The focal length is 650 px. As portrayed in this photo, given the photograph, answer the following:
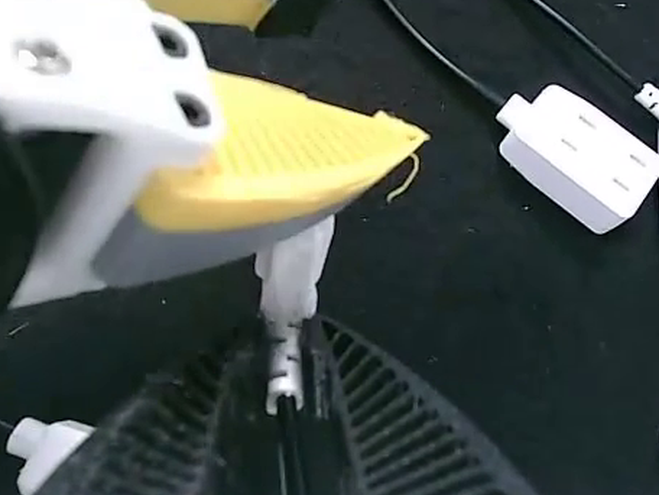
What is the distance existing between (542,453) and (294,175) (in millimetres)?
160

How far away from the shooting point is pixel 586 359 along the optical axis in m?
0.22

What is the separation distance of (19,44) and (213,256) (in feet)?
0.13

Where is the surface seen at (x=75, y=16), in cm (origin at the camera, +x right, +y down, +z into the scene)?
(-2.6, -2.4, 6.8)

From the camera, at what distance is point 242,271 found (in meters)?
0.21

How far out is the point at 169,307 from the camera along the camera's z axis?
0.668 feet

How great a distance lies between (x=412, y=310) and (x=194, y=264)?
5.29 inches

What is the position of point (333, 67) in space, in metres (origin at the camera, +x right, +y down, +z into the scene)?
(0.001, -0.063, 0.230)

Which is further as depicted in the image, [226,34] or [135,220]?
[226,34]

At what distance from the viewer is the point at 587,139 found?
219 mm

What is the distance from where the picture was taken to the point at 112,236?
0.08 metres

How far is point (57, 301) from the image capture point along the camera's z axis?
0.654ft

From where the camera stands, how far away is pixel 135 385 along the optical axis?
0.20 m

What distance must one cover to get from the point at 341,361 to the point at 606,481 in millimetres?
143

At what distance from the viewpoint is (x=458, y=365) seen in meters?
0.21

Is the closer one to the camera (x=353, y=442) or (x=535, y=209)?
(x=353, y=442)

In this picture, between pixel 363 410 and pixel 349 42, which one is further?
pixel 349 42
